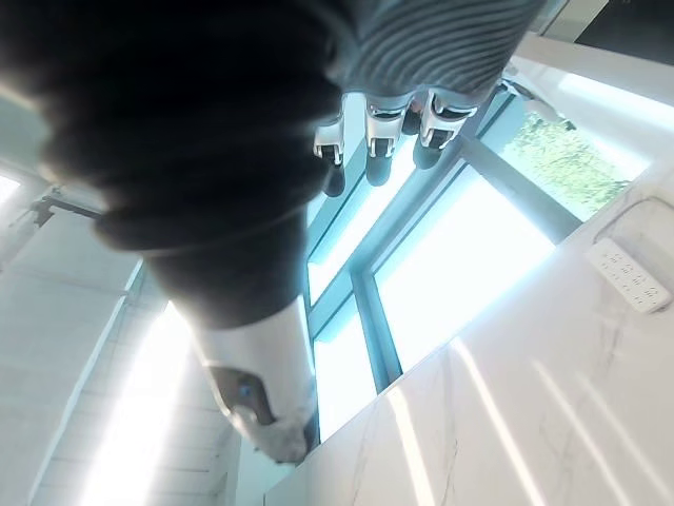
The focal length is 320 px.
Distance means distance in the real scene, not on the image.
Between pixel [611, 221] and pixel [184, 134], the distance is 1.080 m.
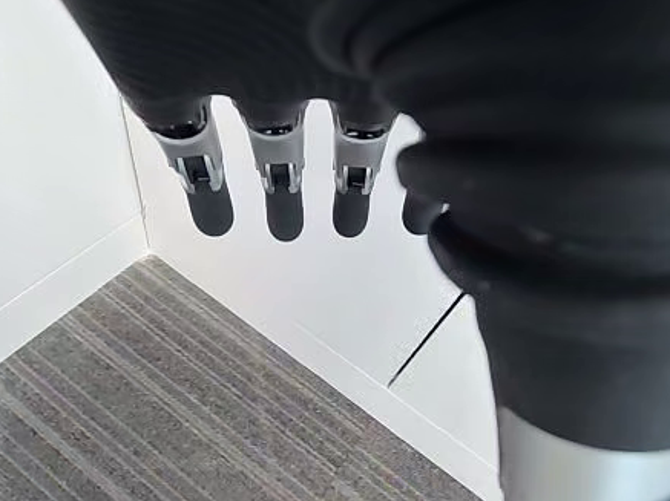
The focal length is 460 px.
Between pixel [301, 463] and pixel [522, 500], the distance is 0.651 m.
